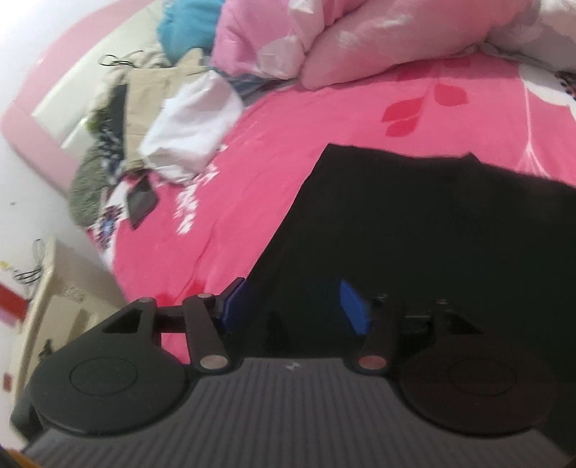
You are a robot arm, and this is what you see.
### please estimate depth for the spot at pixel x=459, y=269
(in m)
0.161

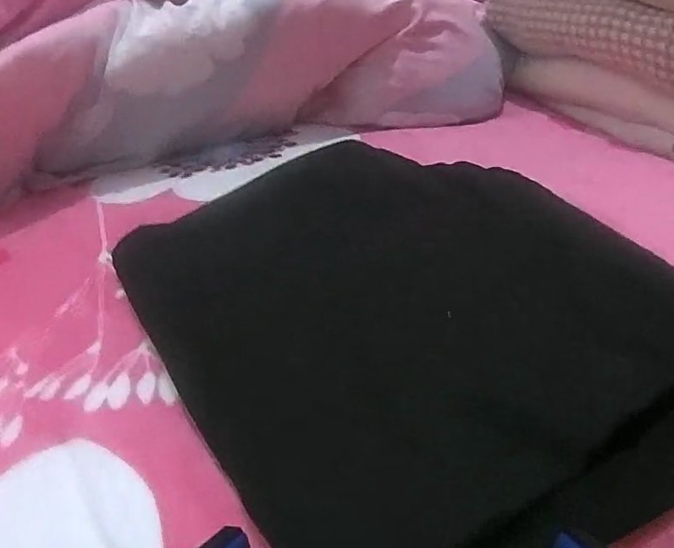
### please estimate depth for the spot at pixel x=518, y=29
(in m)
0.633

